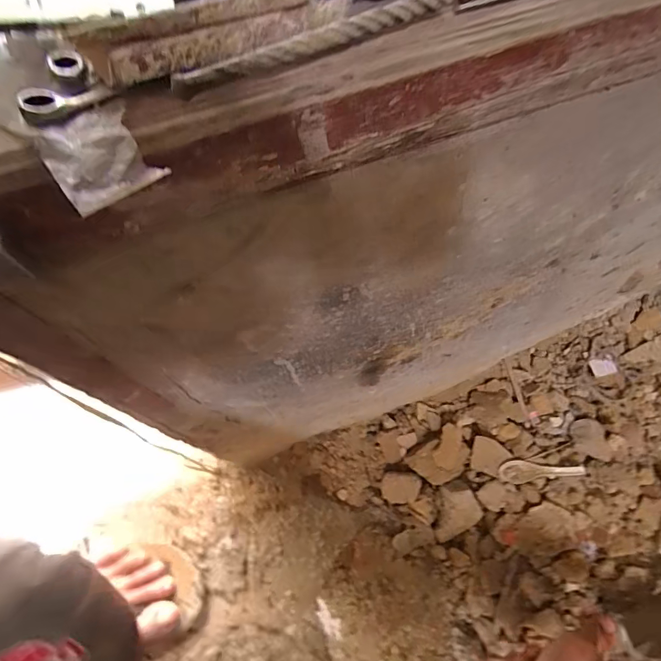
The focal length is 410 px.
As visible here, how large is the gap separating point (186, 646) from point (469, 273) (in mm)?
562

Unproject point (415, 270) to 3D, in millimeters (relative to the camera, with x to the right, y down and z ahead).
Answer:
(70, -49, 328)

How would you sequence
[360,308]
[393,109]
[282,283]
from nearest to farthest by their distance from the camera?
[393,109]
[282,283]
[360,308]

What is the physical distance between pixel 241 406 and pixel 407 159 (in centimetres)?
31.3

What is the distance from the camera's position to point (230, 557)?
0.579 meters

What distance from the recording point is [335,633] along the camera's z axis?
520mm

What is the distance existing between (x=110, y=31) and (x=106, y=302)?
0.137 meters

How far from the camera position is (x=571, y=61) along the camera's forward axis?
203 millimetres

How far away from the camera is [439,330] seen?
0.449 meters

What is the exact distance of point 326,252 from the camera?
272 millimetres

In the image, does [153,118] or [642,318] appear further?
[642,318]

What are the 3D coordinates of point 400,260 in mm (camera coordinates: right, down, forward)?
(55, -54, 309)

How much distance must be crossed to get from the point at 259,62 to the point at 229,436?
0.416 metres

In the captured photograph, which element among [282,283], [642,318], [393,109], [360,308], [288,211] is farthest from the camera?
[642,318]

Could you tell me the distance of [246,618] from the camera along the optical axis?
21.29 inches

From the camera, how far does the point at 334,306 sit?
1.116ft

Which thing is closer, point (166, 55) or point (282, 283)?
point (166, 55)

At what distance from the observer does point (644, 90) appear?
0.234 meters

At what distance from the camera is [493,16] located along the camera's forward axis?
188mm

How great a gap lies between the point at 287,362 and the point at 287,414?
13.4cm

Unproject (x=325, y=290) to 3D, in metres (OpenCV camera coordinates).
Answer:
(-0.002, -0.031, 0.315)

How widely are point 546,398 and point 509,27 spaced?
0.559m

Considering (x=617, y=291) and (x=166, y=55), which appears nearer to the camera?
(x=166, y=55)
